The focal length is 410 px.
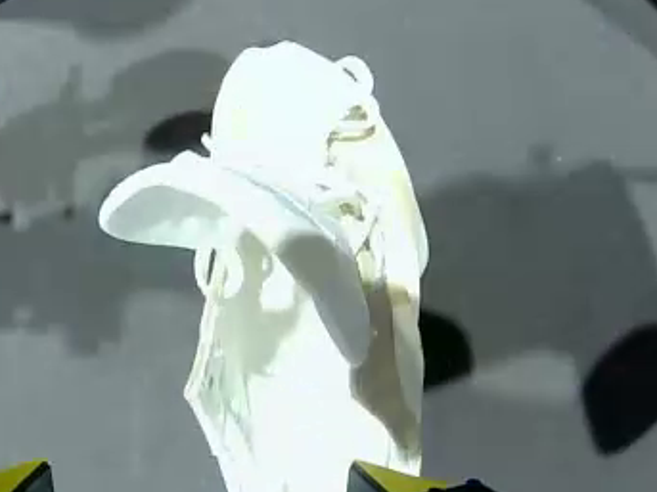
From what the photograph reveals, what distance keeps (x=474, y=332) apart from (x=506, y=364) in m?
0.030

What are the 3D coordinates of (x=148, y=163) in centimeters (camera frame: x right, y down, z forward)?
(-11.8, -6.0, 25.3)

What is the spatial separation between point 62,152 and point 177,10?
0.147m

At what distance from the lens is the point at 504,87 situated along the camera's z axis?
0.241 metres

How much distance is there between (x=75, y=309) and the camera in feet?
0.809

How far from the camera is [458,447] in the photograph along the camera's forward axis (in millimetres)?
217

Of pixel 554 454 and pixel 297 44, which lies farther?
pixel 297 44

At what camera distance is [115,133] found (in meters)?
0.259

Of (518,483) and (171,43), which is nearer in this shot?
(518,483)

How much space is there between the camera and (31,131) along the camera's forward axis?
26.9 cm

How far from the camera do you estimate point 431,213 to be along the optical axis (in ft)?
0.770

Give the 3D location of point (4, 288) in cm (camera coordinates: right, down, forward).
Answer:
(-26.2, 2.4, 25.5)

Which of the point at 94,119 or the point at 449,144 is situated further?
the point at 94,119

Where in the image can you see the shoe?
(297,341)

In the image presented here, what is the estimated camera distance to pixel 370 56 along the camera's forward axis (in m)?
0.250

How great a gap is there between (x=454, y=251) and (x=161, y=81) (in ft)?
0.742

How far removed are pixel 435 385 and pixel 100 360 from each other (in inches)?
8.80

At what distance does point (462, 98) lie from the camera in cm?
24.2
